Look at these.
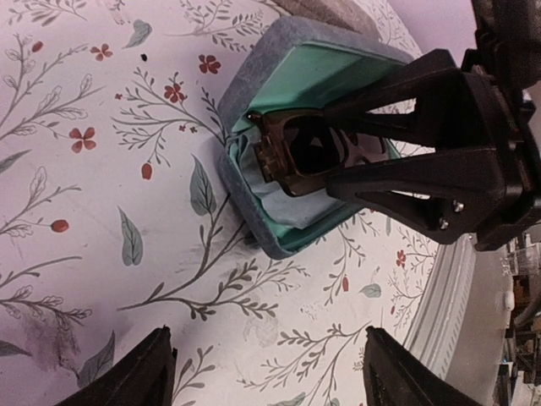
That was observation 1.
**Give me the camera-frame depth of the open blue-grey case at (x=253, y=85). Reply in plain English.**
The distance between the lens and the open blue-grey case at (x=253, y=85) is 119 millimetres.

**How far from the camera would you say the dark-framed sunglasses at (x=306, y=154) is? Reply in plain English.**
The estimated depth of the dark-framed sunglasses at (x=306, y=154) from the camera is 158 millimetres.

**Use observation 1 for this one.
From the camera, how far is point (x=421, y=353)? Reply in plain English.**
The camera depth at point (x=421, y=353) is 238 millimetres.

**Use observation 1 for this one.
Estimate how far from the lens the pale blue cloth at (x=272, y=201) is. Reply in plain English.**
Seen from the camera, the pale blue cloth at (x=272, y=201) lies at a depth of 151 millimetres.

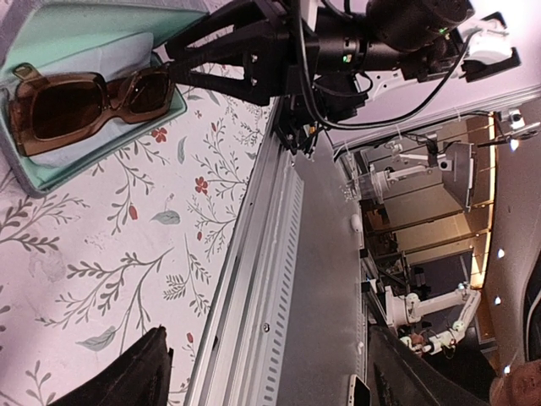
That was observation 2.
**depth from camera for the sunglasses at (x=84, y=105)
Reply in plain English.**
The distance from the camera to the sunglasses at (x=84, y=105) is 145 millimetres.

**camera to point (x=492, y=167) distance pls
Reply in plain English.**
The distance from the camera to point (x=492, y=167) is 3523 millimetres.

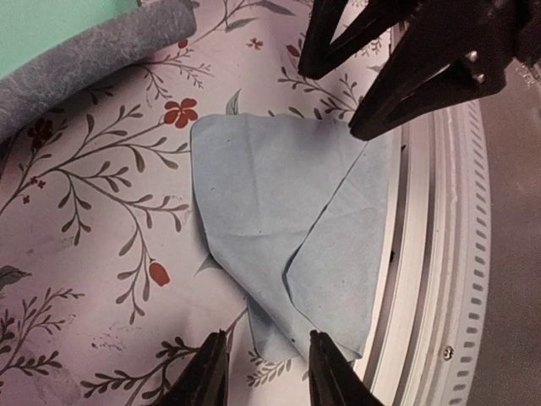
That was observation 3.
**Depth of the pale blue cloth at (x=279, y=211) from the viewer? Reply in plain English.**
The camera is separated from the pale blue cloth at (x=279, y=211) by 139 millimetres.

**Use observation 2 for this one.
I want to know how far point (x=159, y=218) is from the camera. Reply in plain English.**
The estimated depth of point (x=159, y=218) from the camera is 210 millimetres.

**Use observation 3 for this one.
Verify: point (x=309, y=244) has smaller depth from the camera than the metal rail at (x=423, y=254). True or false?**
True.

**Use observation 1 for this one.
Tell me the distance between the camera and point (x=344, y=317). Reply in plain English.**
Seen from the camera, point (x=344, y=317) lies at a depth of 186 millimetres.

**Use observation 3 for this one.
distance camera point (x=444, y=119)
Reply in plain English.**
Point (x=444, y=119) lies at roughly 207 millimetres from the camera.

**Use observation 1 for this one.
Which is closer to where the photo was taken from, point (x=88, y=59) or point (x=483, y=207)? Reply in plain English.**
Out of point (x=88, y=59) and point (x=483, y=207), closest to the camera is point (x=483, y=207).

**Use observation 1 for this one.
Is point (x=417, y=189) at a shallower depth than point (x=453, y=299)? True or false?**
True.

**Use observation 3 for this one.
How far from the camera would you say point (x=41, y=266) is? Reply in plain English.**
The distance between the camera and point (x=41, y=266) comes out to 96 millimetres.

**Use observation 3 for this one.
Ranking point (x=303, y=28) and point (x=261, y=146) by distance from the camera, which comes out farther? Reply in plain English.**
Between point (x=303, y=28) and point (x=261, y=146), the more distant from the lens is point (x=303, y=28).

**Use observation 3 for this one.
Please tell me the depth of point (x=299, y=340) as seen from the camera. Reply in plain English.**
Looking through the camera, point (x=299, y=340) is about 122 millimetres away.

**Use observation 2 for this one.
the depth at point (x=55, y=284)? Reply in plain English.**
The camera sees point (x=55, y=284) at a depth of 125 millimetres.

